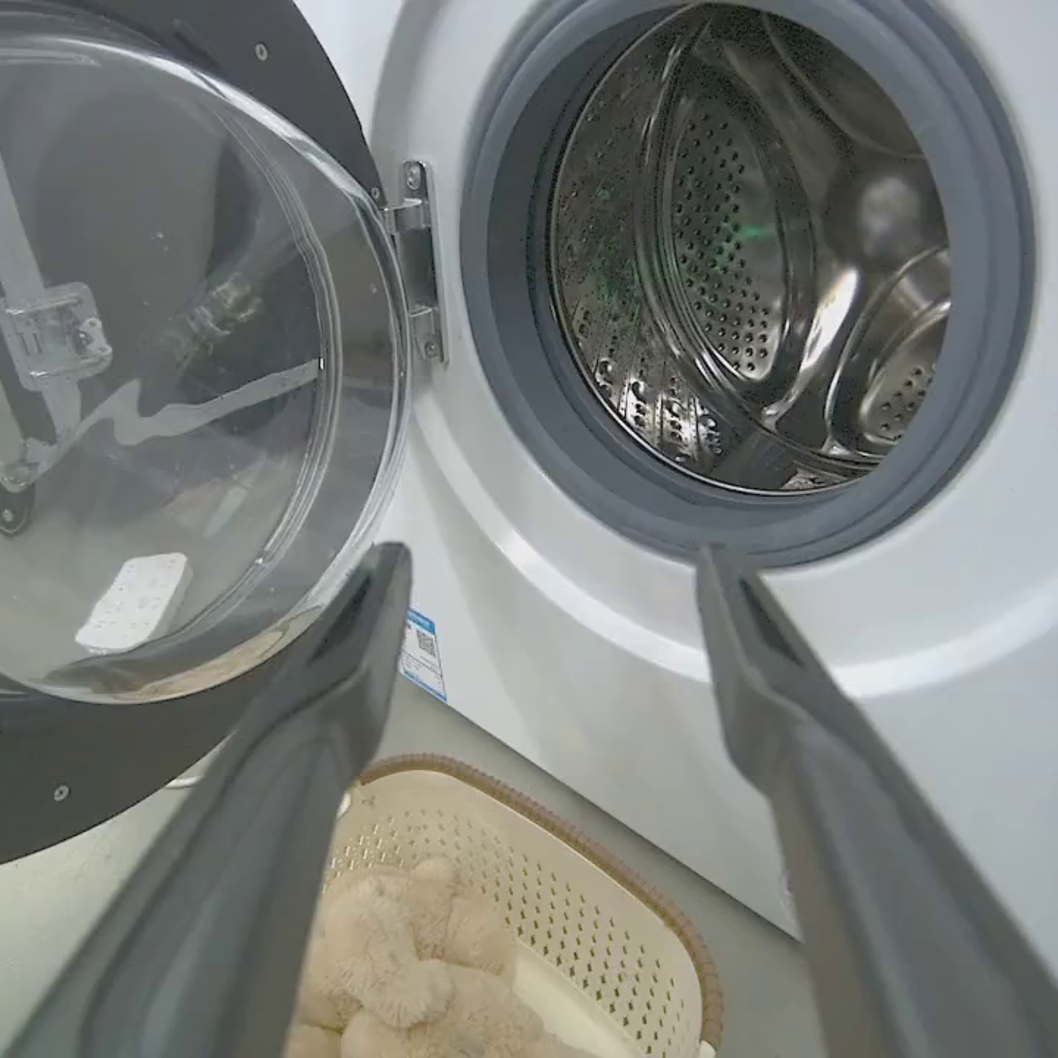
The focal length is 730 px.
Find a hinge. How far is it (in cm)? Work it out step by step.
Position in the image: (409, 218)
Edge pixels: (406, 163), (420, 352)
Size in the image = sqrt((420 - 406)**2 + (352 - 163)**2) = 190 px
True size ~ 12.9 cm
Depth = focal length * true size / size in the image = 730 * 12.9 / 190 = 49.6 cm
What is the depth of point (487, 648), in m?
0.66
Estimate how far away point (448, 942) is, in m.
0.50
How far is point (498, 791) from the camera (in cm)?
52.0
